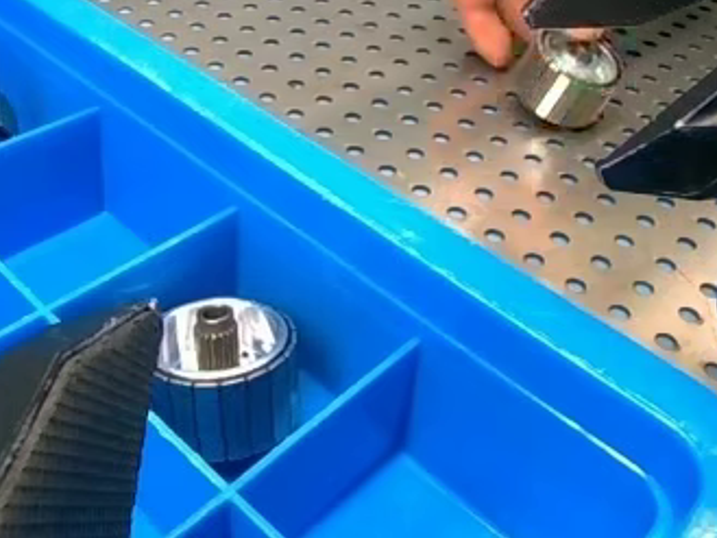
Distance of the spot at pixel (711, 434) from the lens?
140mm
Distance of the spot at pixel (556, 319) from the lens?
156mm
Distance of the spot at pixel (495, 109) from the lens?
319mm
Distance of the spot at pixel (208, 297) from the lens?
204mm
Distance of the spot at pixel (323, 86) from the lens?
318mm
